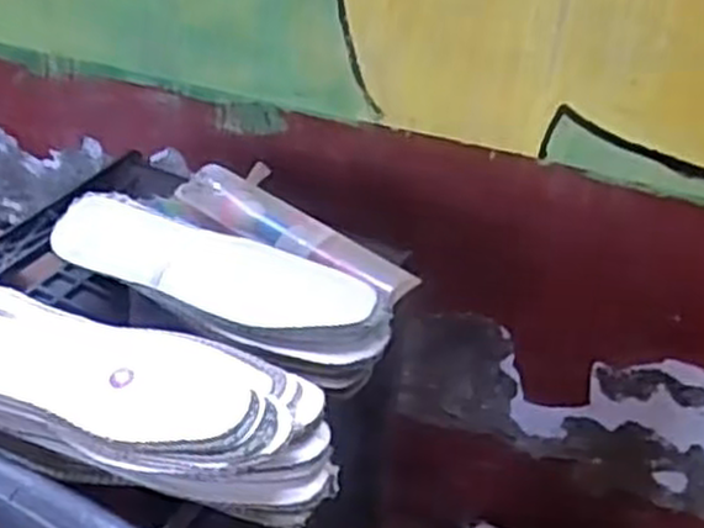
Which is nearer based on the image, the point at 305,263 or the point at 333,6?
the point at 305,263

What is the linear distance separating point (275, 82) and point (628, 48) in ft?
0.984

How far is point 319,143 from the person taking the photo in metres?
0.828

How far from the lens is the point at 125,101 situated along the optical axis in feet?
2.919

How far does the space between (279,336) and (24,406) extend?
0.513 ft

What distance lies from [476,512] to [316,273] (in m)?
0.530

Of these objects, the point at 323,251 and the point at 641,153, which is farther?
the point at 641,153

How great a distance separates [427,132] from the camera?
0.777 metres

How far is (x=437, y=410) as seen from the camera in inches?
38.02

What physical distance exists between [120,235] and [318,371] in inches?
6.49

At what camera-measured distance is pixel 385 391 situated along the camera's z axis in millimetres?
774

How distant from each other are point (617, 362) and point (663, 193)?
0.179 metres

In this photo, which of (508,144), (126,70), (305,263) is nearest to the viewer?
(305,263)

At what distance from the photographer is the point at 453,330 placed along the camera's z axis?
885 millimetres

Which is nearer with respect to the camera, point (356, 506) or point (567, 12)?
point (567, 12)

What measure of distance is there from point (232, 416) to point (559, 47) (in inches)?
15.46

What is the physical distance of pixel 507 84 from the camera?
28.61 inches

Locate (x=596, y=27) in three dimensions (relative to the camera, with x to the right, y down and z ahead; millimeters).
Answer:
(180, -175, 681)

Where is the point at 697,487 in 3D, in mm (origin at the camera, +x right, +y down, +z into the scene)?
(328, 213, 879)

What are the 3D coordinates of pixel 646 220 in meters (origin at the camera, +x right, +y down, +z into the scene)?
(0.240, -0.036, 0.753)

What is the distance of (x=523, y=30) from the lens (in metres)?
0.699

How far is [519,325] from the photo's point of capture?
858 mm

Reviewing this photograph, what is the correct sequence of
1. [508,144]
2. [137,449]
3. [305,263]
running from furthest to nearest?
[508,144] → [305,263] → [137,449]
